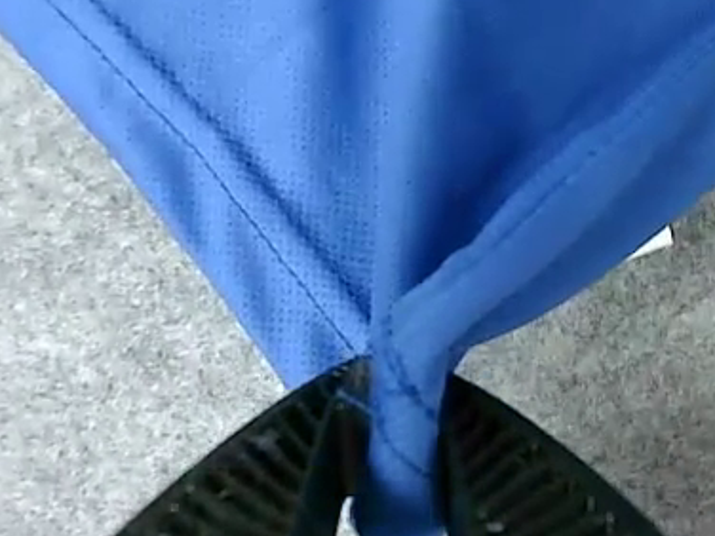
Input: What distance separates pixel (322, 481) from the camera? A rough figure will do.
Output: 11 cm
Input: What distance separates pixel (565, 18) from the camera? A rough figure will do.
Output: 16 cm
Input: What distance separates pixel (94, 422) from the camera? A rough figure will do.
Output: 20 cm
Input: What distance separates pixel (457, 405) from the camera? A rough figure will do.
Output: 12 cm
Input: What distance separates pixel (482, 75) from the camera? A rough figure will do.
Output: 16 cm
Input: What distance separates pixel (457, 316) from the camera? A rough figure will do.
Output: 13 cm
